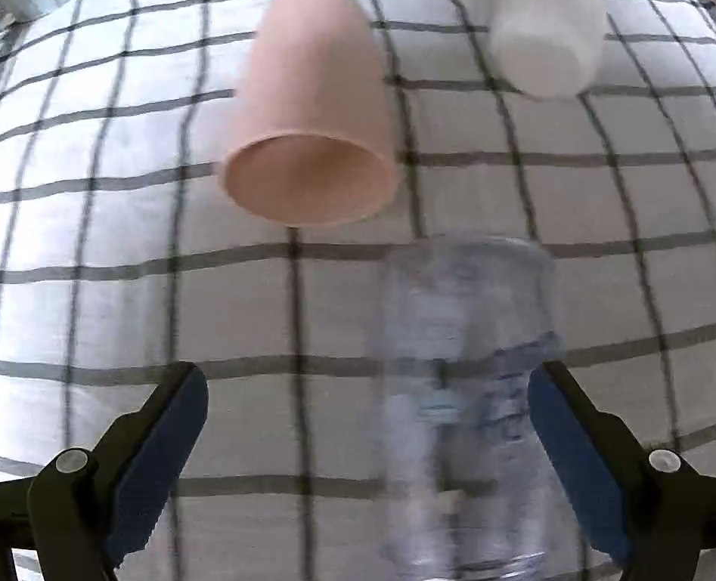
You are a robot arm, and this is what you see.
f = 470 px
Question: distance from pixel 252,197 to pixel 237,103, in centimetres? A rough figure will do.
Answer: The distance is about 4 cm.

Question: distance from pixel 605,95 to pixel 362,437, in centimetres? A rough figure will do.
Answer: The distance is about 24 cm.

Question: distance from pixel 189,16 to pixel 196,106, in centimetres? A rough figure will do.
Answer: The distance is about 9 cm.

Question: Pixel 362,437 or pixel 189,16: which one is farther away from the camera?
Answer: Looks like pixel 189,16.

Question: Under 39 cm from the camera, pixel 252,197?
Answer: Yes.

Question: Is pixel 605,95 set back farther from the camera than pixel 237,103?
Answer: Yes.

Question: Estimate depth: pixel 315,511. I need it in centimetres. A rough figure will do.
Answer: Somewhere near 18 cm.

